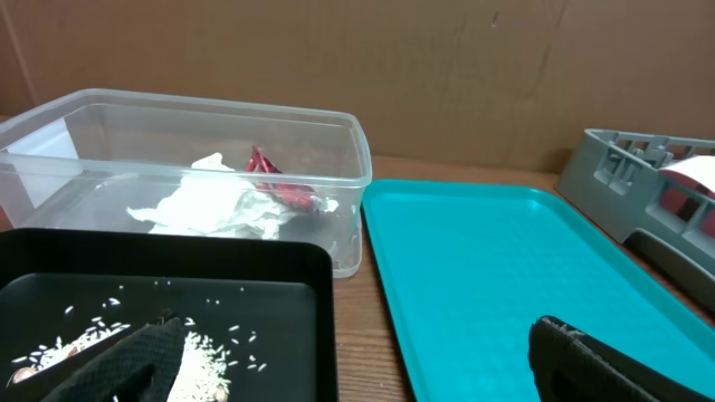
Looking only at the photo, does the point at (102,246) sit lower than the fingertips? No.
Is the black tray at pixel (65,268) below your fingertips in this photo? No.
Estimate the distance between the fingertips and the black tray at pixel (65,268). Around 0.328m to the black tray at pixel (65,268).
